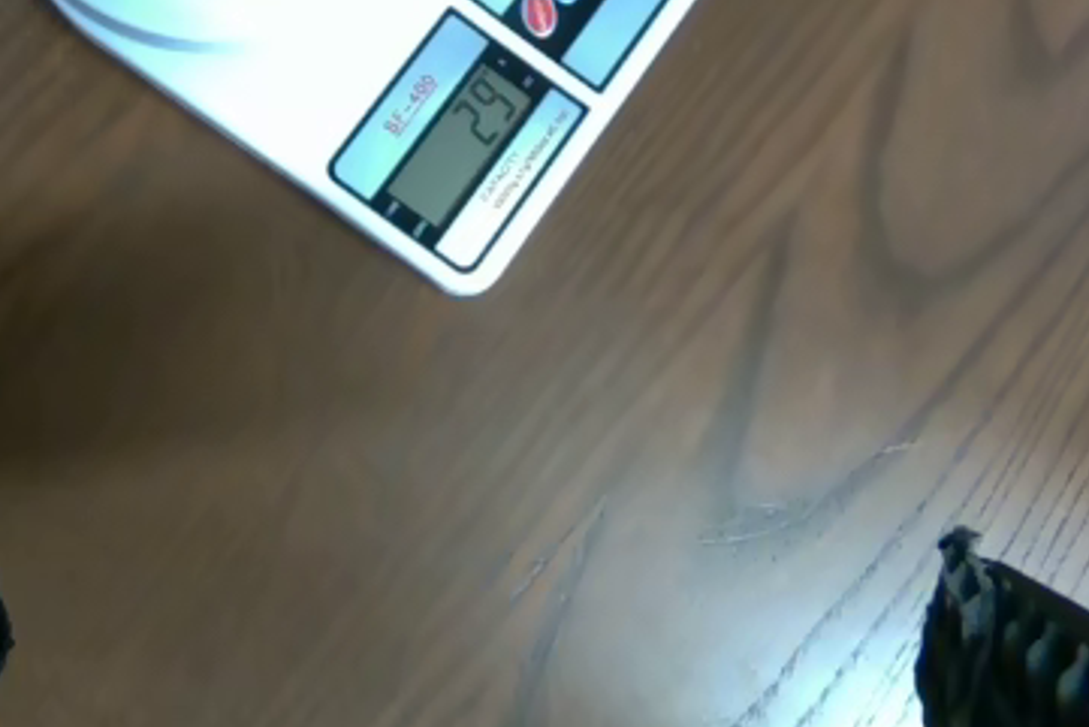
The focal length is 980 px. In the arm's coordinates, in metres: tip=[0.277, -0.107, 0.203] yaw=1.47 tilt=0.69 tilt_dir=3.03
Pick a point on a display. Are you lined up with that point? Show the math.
Display: pixel (466, 140)
Where the gripper would land if lowered straight down: (457, 536)
Error right in the picture ≈ 0.001 m
Error up in the picture ≈ 0.120 m
Picture right, in the arm's axes = (cos(yaw), sin(yaw)) = (cos(1.47), sin(1.47)) = (0.101, 0.995)
Picture up, in the arm's axes = (-sin(yaw), cos(yaw)) = (-0.995, 0.101)
Move = error right × picture right + error up × picture up = 0.001 × (0.101, 0.995) + 0.120 × (-0.995, 0.101) = (-0.119, 0.013) m
Goal = tip + move = (0.277, -0.107) + (-0.119, 0.013) = (0.158, -0.094) m
Length of the move = √((-0.119)² + 0.013²) = 0.120 m
Lined up (within 0.02 m)? 0.120 ≥ 0.02, so no
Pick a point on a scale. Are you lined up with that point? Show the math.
Scale: pixel (417, 58)
Where the gripper would land if lowered straight down: (457, 536)
Error right in the picture ≈ -0.015 m
Error up in the picture ≈ 0.144 m
Picture right, in the arm's axes = (cos(yaw), sin(yaw)) = (cos(1.47), sin(1.47)) = (0.101, 0.995)
Picture up, in the arm's axes = (-sin(yaw), cos(yaw)) = (-0.995, 0.101)
Move = error right × picture right + error up × picture up = -0.015 × (0.101, 0.995) + 0.144 × (-0.995, 0.101) = (-0.145, 0.000) m
Goal = tip + move = (0.277, -0.107) + (-0.145, 0.000) = (0.132, -0.107) m
Length of the move = √((-0.145)² + 0.000²) = 0.145 m
Lined up (within 0.02 m)? 0.145 ≥ 0.02, so no
